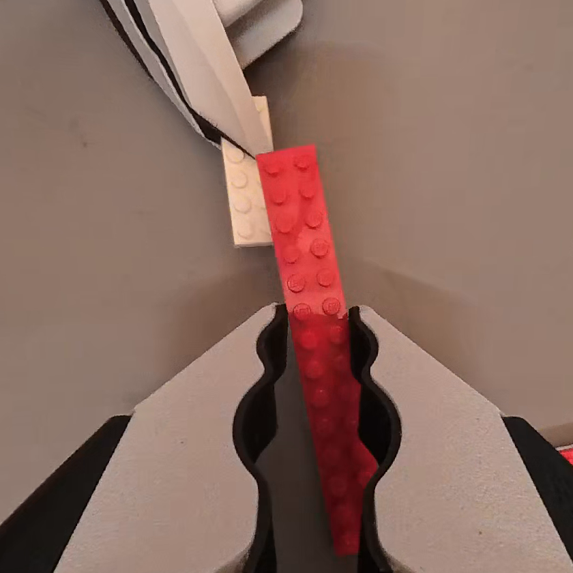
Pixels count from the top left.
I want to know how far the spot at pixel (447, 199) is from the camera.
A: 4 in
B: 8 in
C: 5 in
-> B: 8 in
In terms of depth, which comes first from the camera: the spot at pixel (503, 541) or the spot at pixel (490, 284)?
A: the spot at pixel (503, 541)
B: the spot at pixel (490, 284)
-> A: the spot at pixel (503, 541)
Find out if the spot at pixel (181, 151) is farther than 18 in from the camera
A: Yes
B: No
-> B: No
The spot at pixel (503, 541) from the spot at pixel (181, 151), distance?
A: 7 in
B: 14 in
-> A: 7 in
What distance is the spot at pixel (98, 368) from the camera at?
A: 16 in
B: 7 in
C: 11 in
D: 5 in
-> B: 7 in
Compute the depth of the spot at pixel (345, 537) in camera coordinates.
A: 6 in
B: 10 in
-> A: 6 in
